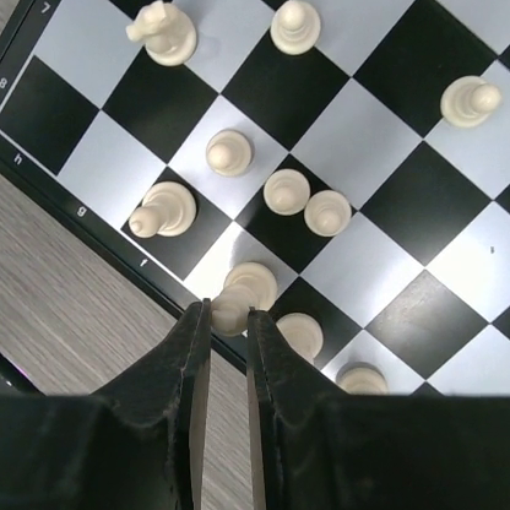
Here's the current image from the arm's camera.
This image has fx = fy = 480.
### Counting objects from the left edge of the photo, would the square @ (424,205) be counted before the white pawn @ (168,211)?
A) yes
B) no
B)

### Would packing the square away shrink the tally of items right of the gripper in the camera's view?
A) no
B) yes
B)

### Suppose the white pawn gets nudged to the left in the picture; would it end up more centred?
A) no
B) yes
A)

